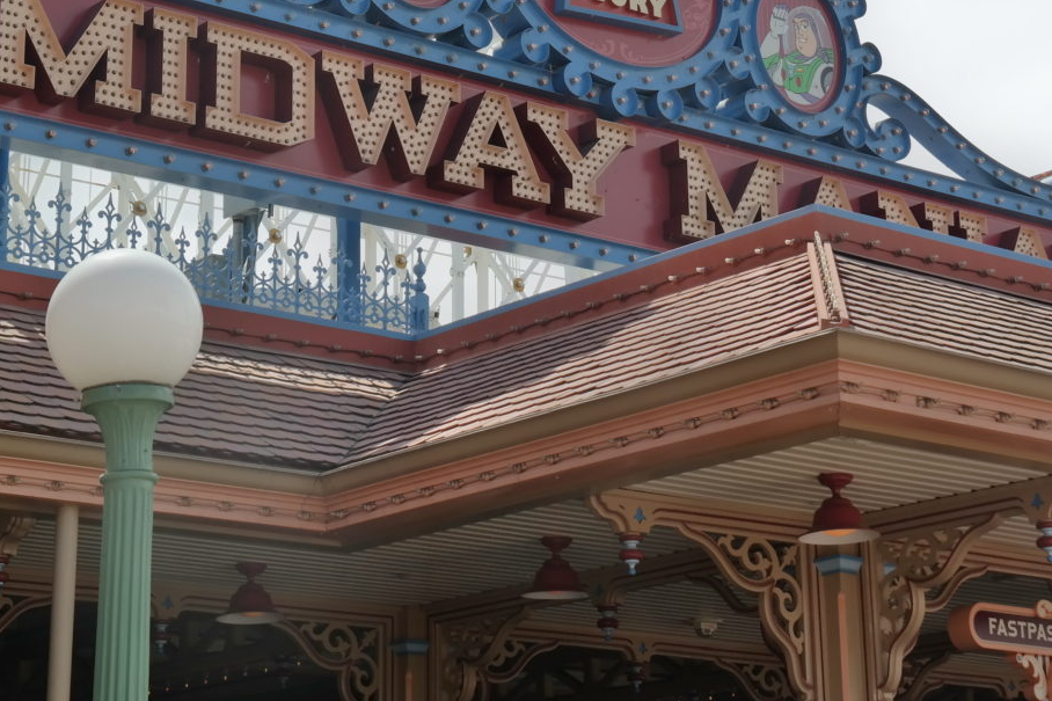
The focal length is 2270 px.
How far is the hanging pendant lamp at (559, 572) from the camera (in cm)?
1031.2
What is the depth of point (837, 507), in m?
9.125
